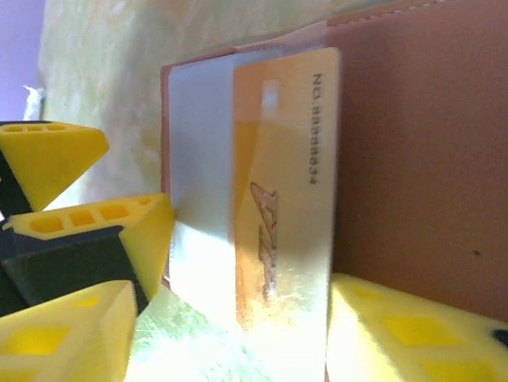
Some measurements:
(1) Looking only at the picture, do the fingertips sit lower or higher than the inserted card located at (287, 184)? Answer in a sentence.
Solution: The fingertips are lower in the picture.
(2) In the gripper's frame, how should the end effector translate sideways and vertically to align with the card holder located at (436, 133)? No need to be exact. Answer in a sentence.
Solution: The in-plane displacement from the gripper axis to the card holder located at (436, 133) amounts to 5 centimetres right and 4 centimetres up.
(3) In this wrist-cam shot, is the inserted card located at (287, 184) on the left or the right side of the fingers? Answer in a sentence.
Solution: Relative to the gripper, the inserted card located at (287, 184) is on the right.
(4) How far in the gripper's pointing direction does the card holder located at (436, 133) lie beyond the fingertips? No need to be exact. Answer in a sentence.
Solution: Along the gripper's pointing direction, the card holder located at (436, 133) lies ahead of the fingertips by 1 centimetre.
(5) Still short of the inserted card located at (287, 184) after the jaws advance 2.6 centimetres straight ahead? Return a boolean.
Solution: False
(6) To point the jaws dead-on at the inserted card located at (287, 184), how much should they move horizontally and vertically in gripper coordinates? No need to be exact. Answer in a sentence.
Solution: The in-plane displacement from the gripper axis to the inserted card located at (287, 184) amounts to 1 centimetre right and 2 centimetres up.
